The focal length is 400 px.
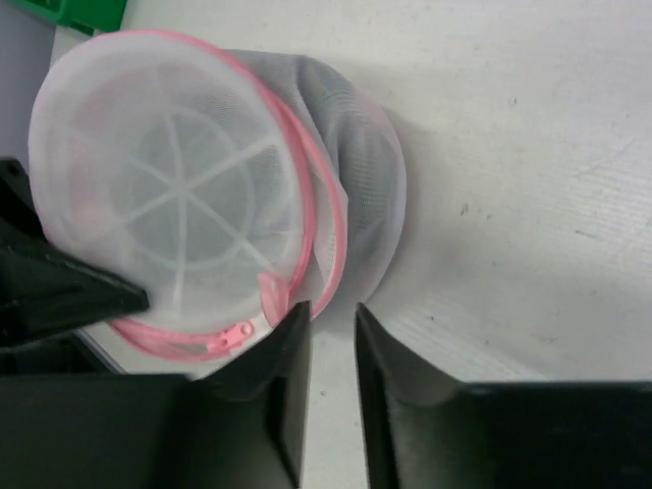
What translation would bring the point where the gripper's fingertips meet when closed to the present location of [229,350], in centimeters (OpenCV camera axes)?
(-5.4, 3.5, 6.4)

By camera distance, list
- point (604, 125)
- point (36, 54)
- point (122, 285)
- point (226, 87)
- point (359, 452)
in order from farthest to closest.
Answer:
point (36, 54), point (359, 452), point (122, 285), point (604, 125), point (226, 87)

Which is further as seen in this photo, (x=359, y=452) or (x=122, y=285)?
(x=359, y=452)

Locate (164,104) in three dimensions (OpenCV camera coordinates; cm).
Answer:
(-8.1, -7.0, 19.0)

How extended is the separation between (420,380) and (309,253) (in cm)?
12.0

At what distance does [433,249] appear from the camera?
0.242m

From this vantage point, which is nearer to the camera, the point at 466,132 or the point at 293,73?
the point at 293,73

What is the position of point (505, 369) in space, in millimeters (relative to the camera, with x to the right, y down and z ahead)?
(94, 64, 217)

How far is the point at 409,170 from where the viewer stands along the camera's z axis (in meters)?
0.252

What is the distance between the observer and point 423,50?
0.816 feet

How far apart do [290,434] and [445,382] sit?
0.146 ft

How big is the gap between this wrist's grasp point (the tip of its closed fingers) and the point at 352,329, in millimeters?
130

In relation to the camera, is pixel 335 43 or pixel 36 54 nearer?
pixel 335 43

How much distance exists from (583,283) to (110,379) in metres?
0.217

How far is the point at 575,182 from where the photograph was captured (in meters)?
0.201

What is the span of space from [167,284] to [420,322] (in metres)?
0.150

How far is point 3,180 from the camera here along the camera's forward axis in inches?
8.82

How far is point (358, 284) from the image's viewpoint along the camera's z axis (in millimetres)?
262

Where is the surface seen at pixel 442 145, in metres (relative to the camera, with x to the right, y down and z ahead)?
(0.065, -0.064, 0.241)

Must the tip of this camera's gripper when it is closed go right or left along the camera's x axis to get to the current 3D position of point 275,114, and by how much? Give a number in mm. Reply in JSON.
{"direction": "left", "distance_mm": 24}

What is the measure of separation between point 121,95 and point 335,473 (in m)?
0.267

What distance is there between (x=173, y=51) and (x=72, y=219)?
0.109m

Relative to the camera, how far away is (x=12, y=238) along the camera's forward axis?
0.673ft

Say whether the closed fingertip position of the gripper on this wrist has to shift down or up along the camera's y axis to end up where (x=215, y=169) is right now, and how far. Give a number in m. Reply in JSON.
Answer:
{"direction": "up", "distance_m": 0.058}

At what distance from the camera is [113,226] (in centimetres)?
21.7

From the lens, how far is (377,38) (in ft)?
0.877

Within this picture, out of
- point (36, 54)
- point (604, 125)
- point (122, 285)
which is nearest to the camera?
point (604, 125)
